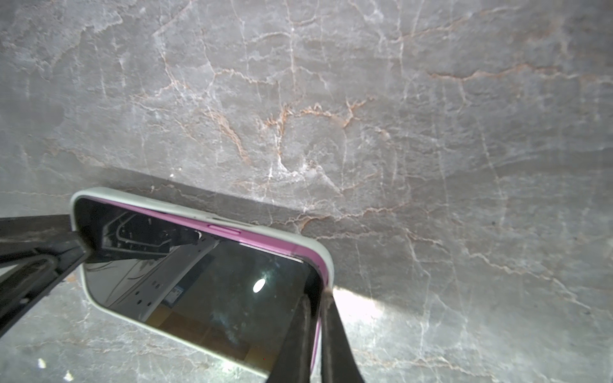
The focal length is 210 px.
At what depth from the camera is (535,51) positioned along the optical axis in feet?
0.252

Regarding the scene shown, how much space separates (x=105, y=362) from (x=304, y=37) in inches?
9.63

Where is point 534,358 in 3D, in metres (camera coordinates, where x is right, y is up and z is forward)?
(0.095, -0.071, 0.093)

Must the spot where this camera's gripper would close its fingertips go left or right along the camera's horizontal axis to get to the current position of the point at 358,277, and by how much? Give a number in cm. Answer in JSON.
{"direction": "right", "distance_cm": 2.2}

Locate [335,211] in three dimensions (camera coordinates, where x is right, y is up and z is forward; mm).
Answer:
(10, -12, 102)

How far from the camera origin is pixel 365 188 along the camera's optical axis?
0.098 meters

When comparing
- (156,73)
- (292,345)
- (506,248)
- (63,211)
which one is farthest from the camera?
(63,211)

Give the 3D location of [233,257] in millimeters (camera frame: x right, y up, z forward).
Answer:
(-42, -36, 113)

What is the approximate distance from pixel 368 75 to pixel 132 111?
126 mm

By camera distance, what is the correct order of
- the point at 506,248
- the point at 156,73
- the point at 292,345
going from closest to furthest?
the point at 292,345
the point at 506,248
the point at 156,73

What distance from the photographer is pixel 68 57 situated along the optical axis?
0.123 m

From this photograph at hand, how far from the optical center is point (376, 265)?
102 mm

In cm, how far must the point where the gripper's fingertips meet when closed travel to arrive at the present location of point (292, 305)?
2.2

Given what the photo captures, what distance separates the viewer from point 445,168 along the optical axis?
8.9cm

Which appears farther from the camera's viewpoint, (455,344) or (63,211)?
(63,211)

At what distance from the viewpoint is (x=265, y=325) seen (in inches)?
4.59

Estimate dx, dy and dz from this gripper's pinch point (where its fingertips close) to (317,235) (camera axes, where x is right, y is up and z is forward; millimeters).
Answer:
(3, 27, 12)

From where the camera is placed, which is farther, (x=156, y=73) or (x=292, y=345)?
(x=156, y=73)

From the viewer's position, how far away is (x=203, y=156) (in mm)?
113

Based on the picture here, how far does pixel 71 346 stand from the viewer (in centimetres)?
16.5

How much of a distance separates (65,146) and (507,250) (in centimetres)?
24.3

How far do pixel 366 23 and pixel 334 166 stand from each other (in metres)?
0.056

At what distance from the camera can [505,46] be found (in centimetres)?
7.8

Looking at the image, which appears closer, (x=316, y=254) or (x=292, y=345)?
(x=292, y=345)

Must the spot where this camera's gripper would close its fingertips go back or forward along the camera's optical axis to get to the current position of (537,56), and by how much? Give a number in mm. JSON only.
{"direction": "back", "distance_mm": 18}

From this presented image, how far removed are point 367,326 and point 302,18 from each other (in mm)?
137

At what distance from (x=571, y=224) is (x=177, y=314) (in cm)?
19.2
